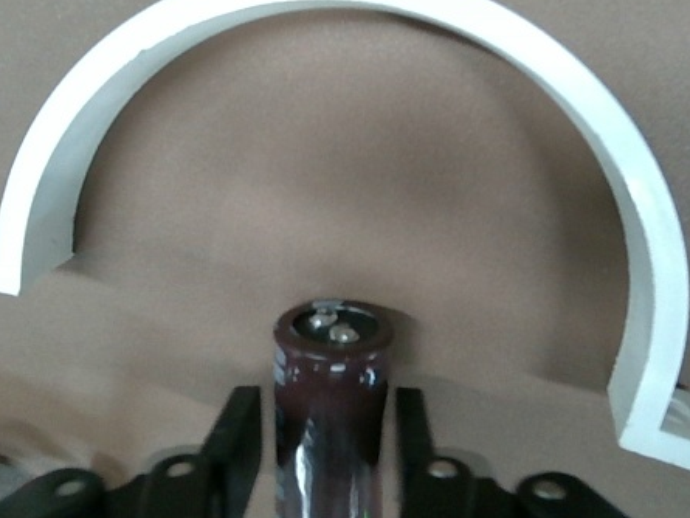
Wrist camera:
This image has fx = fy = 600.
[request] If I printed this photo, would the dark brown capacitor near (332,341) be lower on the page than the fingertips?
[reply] no
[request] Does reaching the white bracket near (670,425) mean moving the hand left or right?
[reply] right
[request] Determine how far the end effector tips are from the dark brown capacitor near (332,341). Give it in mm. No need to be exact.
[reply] 38 millimetres
